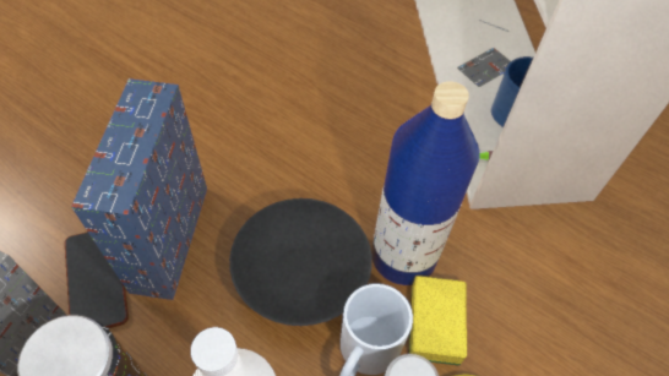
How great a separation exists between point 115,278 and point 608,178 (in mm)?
665

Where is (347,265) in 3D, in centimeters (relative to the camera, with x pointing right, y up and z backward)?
(1.7, -10.1, -74.2)

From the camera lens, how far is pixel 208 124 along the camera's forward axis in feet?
2.901

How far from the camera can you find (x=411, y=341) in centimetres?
68.4

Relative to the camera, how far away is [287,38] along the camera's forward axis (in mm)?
996

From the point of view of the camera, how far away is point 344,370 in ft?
1.979

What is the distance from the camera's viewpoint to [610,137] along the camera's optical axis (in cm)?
70.3

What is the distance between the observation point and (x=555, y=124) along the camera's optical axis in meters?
0.669

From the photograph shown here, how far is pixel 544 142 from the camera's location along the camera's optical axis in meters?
0.697

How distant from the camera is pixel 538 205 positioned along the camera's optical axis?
32.29 inches

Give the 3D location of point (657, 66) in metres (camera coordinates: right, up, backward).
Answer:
(0.336, 0.126, -0.605)

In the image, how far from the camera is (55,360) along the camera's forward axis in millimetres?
524

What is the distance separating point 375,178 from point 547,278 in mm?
270

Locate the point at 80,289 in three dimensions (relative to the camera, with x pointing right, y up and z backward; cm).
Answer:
(-32.2, -12.9, -71.7)

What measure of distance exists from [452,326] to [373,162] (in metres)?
0.280
